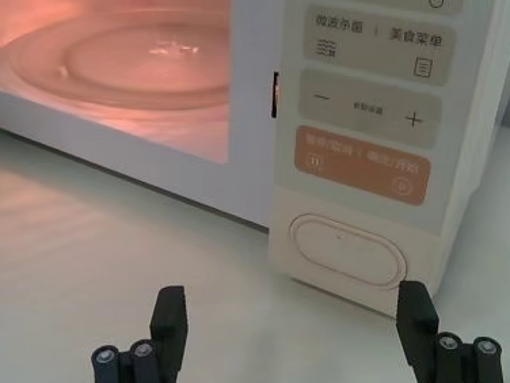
(1) Could you tell me how long the button seen at [343, 249] is in the real world (cm)?
Solution: Estimated 5.7 cm.
(2) What's the camera depth reading for the button seen at [343, 249] (cm)?
Solution: Roughly 24.9 cm.
